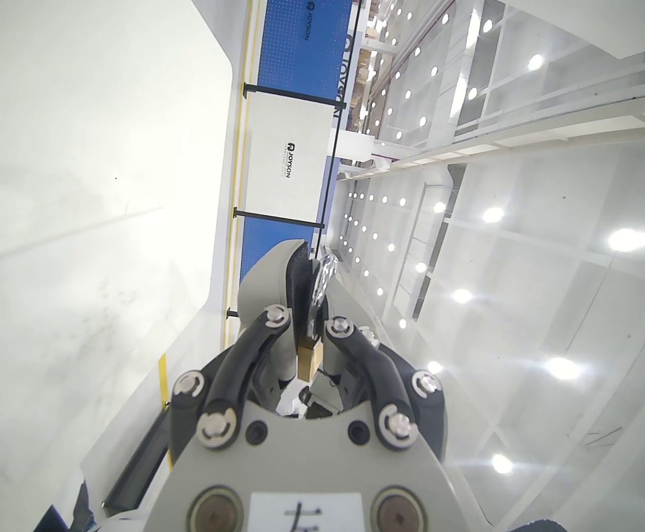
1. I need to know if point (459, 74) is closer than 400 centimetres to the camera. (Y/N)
N.
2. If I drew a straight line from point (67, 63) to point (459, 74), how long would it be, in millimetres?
12231 millimetres.
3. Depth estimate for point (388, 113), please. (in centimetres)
1214.4 centimetres.
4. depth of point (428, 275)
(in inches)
389.4 inches.
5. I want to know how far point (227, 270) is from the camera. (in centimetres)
342.7 centimetres.
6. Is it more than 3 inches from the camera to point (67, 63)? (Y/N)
Y.
